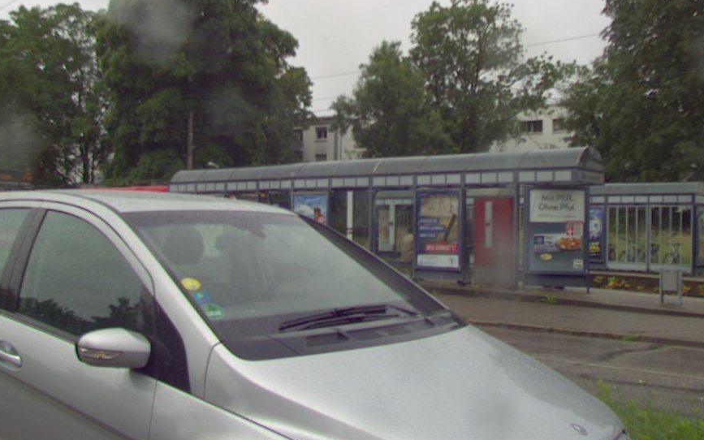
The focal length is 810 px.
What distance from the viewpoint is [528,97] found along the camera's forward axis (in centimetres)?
6795

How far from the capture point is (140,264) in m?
3.06

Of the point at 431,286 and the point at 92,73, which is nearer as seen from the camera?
the point at 431,286

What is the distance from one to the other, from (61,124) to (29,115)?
3.45 metres

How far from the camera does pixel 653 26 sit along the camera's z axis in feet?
156

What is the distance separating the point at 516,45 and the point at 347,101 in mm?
16547

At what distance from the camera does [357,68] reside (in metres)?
57.9

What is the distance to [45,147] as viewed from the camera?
5407 centimetres

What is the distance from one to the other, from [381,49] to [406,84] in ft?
14.9

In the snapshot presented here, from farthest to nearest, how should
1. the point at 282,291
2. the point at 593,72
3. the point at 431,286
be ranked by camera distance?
the point at 593,72, the point at 282,291, the point at 431,286

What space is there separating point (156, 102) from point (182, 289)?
43810 mm

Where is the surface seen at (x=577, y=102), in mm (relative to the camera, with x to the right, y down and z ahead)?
(16534, -8460, 61043)

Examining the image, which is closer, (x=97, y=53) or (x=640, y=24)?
(x=640, y=24)

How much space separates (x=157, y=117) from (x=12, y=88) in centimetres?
1468

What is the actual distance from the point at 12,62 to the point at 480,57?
3591cm

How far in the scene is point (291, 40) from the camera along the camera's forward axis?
52.9 meters

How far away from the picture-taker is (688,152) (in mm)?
43640

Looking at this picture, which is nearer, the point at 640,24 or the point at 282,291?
the point at 282,291

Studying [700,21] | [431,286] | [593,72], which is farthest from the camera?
[593,72]

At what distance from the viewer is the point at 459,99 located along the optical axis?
64766 mm

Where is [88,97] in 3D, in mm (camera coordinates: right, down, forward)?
(-20085, -9105, 60221)

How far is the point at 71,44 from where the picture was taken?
5633 cm

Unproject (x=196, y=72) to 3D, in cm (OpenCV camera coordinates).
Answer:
(-924, -848, 4723)
